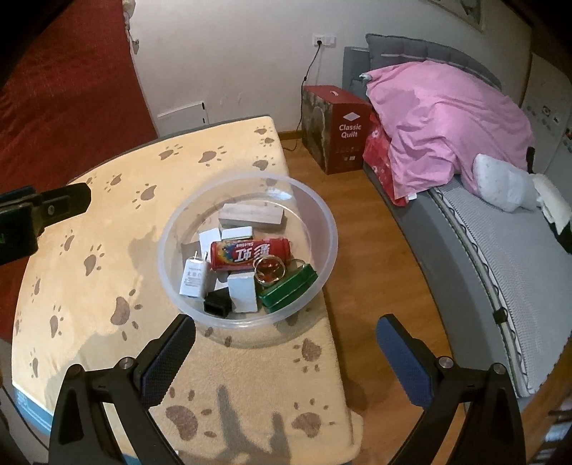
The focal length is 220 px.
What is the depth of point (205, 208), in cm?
32.7
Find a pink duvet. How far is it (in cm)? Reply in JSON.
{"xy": [443, 118], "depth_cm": 66.0}
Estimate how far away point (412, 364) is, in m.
0.069
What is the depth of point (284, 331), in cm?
23.0
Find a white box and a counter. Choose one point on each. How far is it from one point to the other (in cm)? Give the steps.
White box: at (243, 292), depth ≈ 23.4 cm
Counter: at (107, 250), depth ≈ 29.5 cm
Difference in the image plane ≈ 27.5 cm
Depth difference = 29.5 - 23.4 = 6.1 cm
Straight-line distance = √(difference in the image plane² + depth difference²) = √(27.5² + 6.1²) = 28.2 cm
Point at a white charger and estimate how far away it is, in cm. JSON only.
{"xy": [193, 278], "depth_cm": 22.6}
